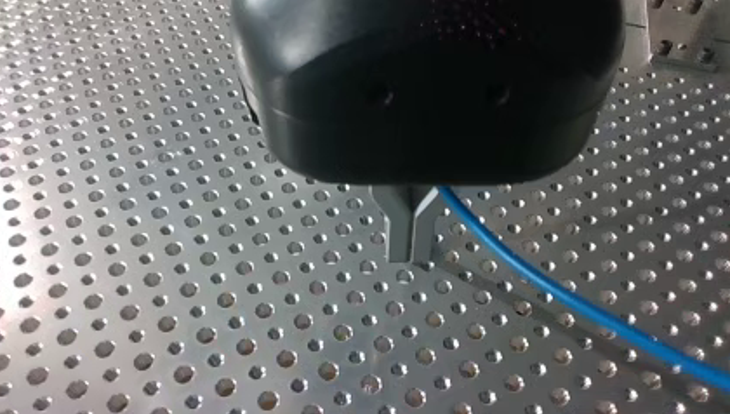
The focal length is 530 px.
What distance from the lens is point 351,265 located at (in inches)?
10.79

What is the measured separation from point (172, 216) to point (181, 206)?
1.2cm

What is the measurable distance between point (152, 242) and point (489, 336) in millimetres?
180

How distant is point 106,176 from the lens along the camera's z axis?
312 mm

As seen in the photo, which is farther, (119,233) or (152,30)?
(152,30)

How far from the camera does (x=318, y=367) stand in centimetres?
23.7

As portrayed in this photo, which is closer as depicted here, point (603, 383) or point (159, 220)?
point (603, 383)

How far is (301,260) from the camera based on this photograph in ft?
0.904

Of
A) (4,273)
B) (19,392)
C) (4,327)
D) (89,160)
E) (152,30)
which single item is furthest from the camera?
(152,30)

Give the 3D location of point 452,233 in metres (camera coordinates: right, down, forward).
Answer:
(0.048, 0.015, 0.289)

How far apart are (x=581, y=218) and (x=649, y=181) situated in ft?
0.190

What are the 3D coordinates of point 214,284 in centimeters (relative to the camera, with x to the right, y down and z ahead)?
(-7.5, 3.9, 26.5)

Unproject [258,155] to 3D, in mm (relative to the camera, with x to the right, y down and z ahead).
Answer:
(-66, -32, 327)

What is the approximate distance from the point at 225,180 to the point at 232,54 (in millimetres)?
143

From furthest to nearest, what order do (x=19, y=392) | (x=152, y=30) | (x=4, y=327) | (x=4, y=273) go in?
(x=152, y=30)
(x=4, y=273)
(x=4, y=327)
(x=19, y=392)

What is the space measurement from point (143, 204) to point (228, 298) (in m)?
0.082

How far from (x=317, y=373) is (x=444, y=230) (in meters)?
0.105

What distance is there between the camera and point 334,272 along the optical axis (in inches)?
10.67

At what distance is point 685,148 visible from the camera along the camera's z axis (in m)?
0.341

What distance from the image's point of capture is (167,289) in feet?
0.860

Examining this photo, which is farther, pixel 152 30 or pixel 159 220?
pixel 152 30

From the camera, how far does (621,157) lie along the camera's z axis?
334 millimetres

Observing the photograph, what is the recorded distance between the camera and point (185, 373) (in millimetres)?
236
